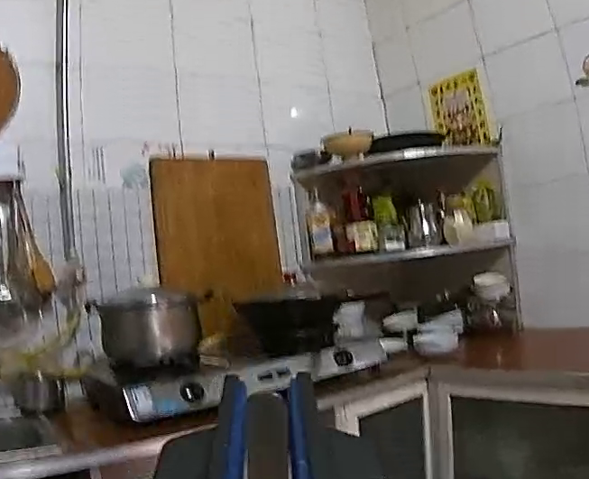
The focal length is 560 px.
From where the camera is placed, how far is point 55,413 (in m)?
1.219

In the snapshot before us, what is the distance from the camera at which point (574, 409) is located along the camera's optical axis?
3.617 feet

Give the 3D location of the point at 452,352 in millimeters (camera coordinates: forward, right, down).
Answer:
(1579, 469, 331)

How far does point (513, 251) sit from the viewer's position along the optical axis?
72.55 inches

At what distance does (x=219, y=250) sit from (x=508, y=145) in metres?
1.058

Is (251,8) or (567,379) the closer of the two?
(567,379)

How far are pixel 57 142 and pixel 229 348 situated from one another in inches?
30.52

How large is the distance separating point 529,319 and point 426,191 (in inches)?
23.10

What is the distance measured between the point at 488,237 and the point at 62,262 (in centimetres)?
134.5

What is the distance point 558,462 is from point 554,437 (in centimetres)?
6.4

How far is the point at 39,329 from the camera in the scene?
54.39 inches

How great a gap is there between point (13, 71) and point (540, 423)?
5.564 ft

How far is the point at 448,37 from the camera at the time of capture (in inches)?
78.89

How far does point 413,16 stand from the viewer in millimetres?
2141

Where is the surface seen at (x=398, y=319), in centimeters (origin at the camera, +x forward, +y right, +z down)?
(192.3, 36.6, 28.1)

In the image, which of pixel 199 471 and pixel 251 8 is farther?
pixel 251 8

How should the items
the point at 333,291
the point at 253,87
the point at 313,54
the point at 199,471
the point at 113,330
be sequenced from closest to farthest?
the point at 199,471, the point at 113,330, the point at 333,291, the point at 253,87, the point at 313,54

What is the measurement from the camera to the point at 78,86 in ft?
5.117

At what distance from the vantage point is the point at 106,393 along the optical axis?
115.7 centimetres

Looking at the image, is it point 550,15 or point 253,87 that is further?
point 253,87

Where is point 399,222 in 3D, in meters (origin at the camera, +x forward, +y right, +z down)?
(1.911, 0.363, -0.060)

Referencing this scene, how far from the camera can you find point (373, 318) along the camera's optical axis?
2.067 m

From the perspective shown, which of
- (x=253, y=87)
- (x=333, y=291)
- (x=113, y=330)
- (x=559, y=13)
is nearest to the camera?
(x=113, y=330)
